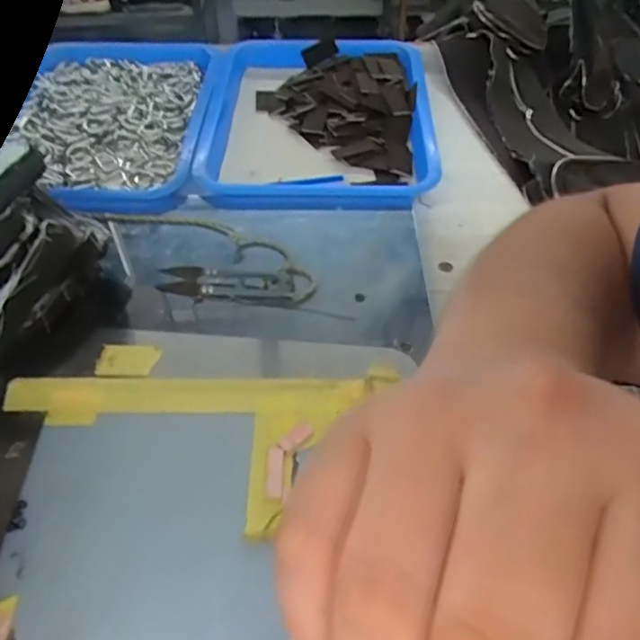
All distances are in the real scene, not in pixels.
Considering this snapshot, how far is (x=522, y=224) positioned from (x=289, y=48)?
440 mm

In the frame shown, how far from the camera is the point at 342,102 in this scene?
1.953 feet

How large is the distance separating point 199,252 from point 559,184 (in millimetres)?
317

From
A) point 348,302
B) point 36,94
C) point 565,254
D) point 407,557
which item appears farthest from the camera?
point 36,94

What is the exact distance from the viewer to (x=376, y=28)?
7.674ft

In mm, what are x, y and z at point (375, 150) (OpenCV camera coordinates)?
(54, -166, 559)

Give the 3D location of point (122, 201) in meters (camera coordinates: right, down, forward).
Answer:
(-0.174, -0.104, 0.502)

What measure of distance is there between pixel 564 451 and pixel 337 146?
0.498 m

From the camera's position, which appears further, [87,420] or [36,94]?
[36,94]

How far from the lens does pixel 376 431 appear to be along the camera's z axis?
0.422 feet

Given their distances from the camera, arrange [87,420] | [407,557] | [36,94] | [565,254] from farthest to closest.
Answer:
[36,94] > [87,420] > [565,254] > [407,557]

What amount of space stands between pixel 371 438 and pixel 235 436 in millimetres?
233

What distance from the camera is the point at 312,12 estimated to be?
228.0 centimetres

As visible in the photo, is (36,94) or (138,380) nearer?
(138,380)

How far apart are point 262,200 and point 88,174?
17.8 cm

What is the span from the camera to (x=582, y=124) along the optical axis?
2.527 feet

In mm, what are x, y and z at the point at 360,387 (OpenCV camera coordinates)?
(27, 44, 370)

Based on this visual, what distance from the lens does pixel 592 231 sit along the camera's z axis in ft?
0.989

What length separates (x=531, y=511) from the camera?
101 millimetres

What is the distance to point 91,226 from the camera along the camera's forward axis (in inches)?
16.41

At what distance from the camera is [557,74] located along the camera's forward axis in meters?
0.725

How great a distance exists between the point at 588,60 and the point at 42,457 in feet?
2.447

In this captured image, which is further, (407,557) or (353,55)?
(353,55)
